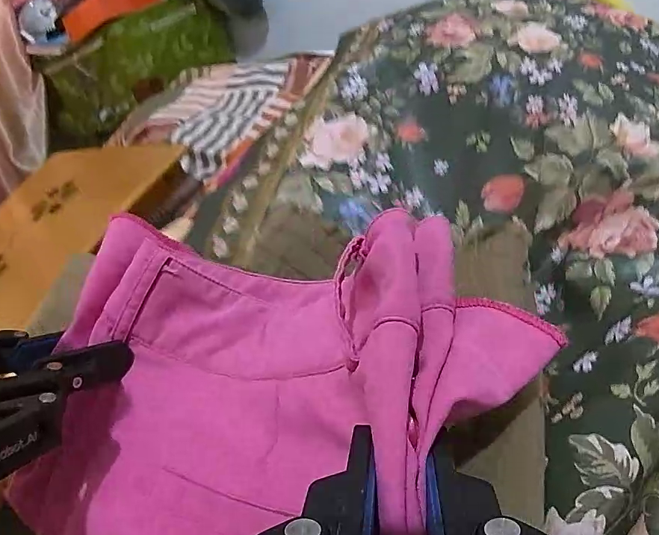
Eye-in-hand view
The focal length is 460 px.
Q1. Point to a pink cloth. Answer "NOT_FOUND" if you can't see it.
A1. (229, 373)

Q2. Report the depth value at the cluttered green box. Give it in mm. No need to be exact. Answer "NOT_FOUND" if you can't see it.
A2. 1052 millimetres.

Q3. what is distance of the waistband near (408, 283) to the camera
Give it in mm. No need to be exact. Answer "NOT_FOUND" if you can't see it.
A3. 150 millimetres.

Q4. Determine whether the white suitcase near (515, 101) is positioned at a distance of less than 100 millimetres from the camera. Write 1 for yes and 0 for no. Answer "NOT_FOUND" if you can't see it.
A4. NOT_FOUND

